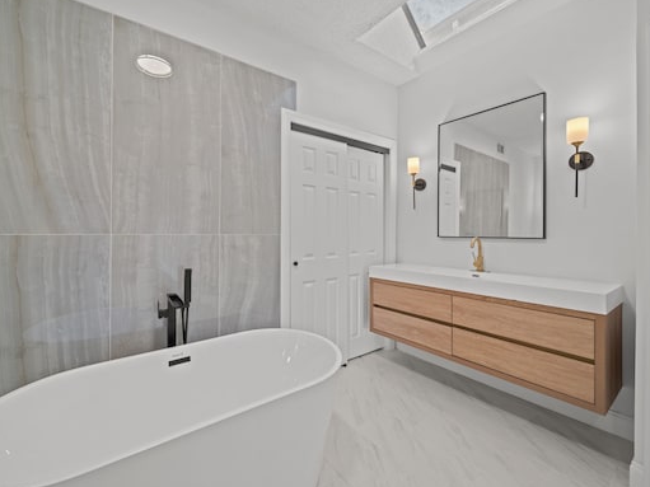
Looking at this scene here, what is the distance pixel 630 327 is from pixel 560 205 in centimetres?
82

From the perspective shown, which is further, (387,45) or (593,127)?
(387,45)

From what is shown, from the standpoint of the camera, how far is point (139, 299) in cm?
171

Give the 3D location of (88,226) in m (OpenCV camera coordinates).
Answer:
(-1.29, -0.09, 1.52)

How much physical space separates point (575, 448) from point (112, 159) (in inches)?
121

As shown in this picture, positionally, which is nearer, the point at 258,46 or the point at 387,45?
the point at 258,46

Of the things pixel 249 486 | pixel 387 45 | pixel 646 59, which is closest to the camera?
pixel 249 486

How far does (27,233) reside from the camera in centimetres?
137

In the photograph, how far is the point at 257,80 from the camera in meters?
2.12

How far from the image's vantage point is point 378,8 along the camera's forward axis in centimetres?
202

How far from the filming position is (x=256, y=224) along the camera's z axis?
85.5 inches

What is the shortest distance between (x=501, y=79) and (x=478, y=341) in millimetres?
2006

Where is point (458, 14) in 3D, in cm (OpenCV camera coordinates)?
(101, -176, 233)

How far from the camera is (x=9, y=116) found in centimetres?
130

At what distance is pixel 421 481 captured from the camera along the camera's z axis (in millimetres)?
1560

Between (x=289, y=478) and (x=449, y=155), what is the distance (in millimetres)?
2637

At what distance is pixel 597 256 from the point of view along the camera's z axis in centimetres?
205

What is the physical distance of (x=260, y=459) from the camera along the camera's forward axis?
1.17 m

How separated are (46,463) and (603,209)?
3174 mm

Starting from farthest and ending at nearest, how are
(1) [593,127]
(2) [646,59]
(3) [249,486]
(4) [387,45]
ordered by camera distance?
(4) [387,45]
(1) [593,127]
(2) [646,59]
(3) [249,486]

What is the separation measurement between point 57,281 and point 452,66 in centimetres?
332

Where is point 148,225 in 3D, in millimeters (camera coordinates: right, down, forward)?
(-1065, -109, 1715)

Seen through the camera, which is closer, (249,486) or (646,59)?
(249,486)
